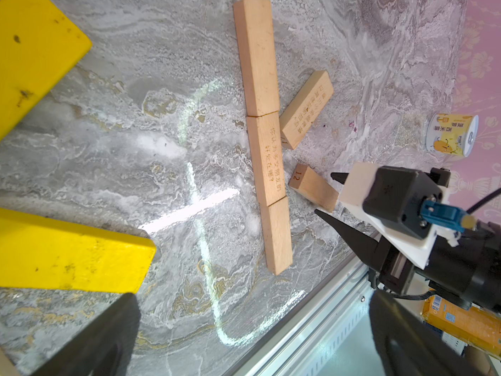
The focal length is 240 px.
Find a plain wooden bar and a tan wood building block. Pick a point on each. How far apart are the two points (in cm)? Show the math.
Plain wooden bar: pixel (251, 11), depth ≈ 16.4 cm
Tan wood building block: pixel (312, 97), depth ≈ 22.2 cm
Difference across the image ≈ 6.9 cm
Depth difference = 22.2 - 16.4 = 5.8 cm
Total distance = √(difference across the image² + depth difference²) = √(6.9² + 5.8²) = 9.0 cm
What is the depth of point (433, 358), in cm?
6.3
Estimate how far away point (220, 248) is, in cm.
20.6
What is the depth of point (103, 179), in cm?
14.1
